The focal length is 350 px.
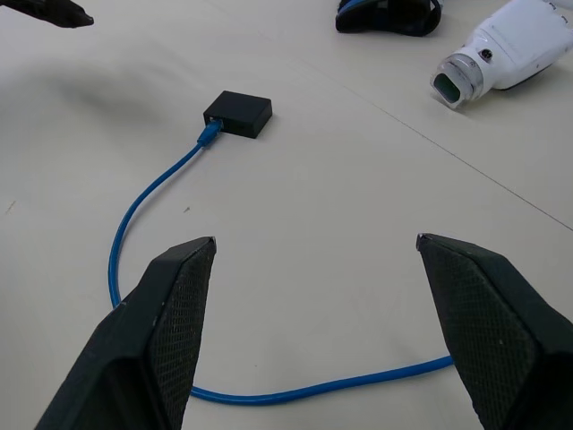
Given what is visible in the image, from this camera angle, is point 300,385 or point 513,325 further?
point 300,385

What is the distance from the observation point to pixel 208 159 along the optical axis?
32.2 centimetres

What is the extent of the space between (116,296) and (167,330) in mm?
191

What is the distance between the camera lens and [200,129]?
13.79 inches

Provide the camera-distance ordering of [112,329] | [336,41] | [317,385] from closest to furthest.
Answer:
1. [112,329]
2. [317,385]
3. [336,41]

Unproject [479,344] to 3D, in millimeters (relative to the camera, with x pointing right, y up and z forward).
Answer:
(41, -27, 72)

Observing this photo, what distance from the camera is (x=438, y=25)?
1.542 ft

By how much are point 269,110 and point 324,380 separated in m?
0.255

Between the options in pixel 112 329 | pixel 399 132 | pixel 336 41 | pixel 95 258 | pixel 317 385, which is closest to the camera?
pixel 112 329

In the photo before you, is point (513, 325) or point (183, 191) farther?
point (183, 191)

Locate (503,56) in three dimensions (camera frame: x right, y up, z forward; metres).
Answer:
(0.206, 0.147, 0.324)

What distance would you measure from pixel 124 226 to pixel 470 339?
9.79 inches

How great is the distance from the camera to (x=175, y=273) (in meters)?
0.073

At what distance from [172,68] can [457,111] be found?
12.89 inches

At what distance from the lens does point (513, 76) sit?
13.01 inches

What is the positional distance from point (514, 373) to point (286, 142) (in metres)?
0.291

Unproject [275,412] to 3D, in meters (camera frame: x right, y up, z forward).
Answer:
(-0.003, -0.099, 0.176)

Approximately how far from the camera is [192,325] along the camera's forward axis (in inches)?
3.19

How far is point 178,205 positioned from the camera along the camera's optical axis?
0.287 m

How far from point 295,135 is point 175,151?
4.56 inches

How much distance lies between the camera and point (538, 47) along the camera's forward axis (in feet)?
1.072

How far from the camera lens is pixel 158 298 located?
66 millimetres

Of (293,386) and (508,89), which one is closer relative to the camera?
(293,386)
